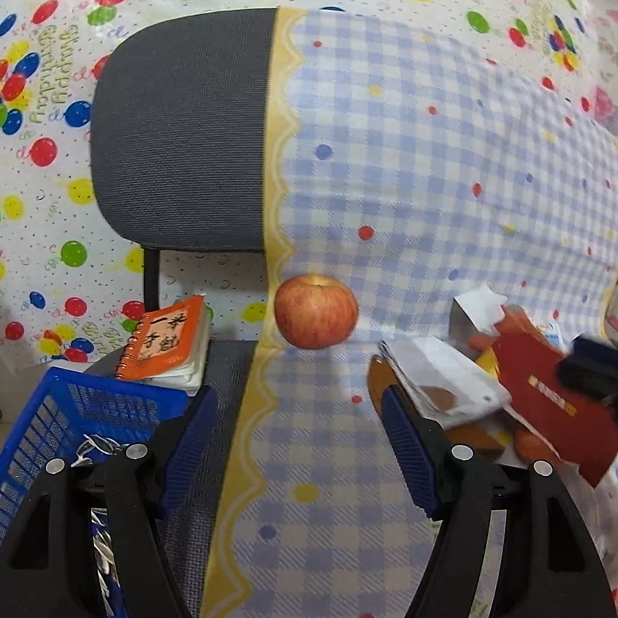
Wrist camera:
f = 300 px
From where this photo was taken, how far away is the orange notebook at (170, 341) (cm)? 24.2
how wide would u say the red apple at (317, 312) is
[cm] 8.3
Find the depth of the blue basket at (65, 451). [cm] 14.4
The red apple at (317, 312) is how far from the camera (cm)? 27.1
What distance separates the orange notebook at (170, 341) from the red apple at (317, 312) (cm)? 13.3
